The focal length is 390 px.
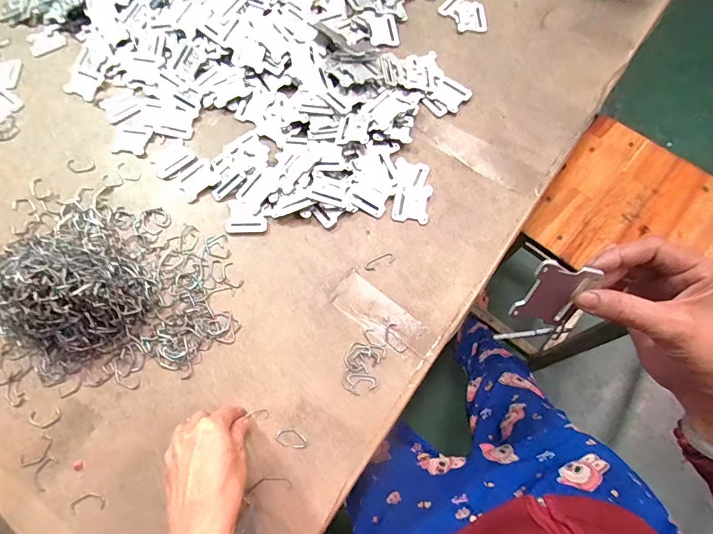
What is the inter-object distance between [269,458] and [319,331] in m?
0.140

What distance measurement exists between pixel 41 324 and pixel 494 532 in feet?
1.657

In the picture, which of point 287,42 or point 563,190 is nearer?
point 287,42

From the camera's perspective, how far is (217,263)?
474 mm

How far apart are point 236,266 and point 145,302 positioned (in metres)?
0.111

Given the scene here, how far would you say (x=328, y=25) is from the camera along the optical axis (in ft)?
1.890

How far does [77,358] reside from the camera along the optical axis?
1.443 feet

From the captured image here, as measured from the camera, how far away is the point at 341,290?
1.505 feet

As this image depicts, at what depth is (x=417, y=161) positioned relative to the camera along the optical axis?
513 millimetres

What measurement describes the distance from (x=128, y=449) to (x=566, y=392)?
1225 mm

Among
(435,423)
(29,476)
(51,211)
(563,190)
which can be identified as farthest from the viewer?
(435,423)

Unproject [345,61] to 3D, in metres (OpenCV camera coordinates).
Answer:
(-0.015, -0.284, 0.539)

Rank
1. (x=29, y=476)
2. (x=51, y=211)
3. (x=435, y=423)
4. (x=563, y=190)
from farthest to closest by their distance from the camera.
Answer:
(x=435, y=423), (x=563, y=190), (x=51, y=211), (x=29, y=476)

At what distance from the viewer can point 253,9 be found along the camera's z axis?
0.554 m

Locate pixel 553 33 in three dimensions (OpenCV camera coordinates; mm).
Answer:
(285, -337, 562)

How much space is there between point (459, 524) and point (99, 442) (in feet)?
1.326

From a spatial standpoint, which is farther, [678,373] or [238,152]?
[238,152]

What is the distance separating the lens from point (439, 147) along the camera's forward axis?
0.521 meters

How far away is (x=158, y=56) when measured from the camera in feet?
1.847

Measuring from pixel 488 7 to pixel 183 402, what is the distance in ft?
2.211

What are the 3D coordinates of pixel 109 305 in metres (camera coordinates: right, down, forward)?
(-0.267, 0.042, 0.422)

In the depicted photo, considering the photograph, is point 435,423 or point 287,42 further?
point 435,423

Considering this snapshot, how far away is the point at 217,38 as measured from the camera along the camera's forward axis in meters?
0.548
